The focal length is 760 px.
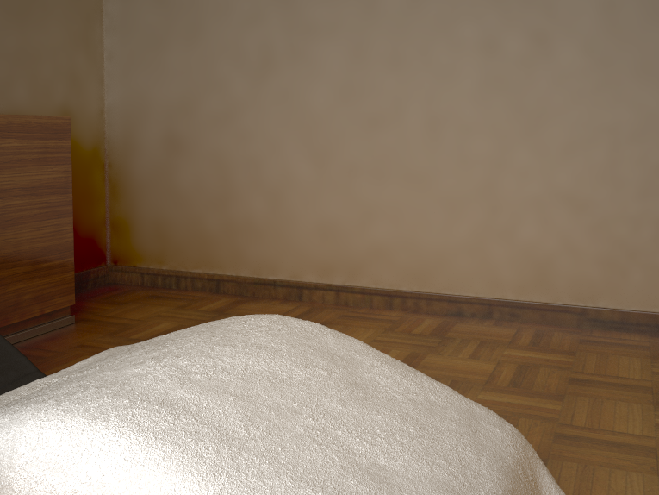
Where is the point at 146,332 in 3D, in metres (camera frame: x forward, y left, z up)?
(3.21, 0.76, -0.35)

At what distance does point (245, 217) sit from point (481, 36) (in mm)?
1453

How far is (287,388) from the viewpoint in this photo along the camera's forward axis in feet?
3.61

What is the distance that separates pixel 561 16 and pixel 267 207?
1.63 m

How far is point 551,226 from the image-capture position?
3302 millimetres

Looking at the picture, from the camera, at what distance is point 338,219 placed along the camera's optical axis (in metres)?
3.67

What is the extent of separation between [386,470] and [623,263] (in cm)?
252

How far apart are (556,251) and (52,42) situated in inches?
102

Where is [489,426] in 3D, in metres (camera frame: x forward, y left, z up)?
(1.23, -0.26, -0.28)

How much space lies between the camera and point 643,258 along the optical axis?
10.4 ft

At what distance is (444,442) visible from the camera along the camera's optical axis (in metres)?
1.12

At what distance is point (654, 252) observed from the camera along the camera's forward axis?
3.16m

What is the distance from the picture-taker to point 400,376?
1.27m

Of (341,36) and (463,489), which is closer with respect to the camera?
(463,489)

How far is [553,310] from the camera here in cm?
335

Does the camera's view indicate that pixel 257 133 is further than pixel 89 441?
Yes

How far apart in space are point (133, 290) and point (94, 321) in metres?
0.64

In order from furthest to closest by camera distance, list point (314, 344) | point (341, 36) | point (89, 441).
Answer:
point (341, 36)
point (314, 344)
point (89, 441)

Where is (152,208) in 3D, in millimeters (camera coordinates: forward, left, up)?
(4054, 946, 210)

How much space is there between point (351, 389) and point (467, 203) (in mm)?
2364

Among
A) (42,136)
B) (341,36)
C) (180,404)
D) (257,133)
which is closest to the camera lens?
(180,404)

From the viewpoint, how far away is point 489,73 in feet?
10.8
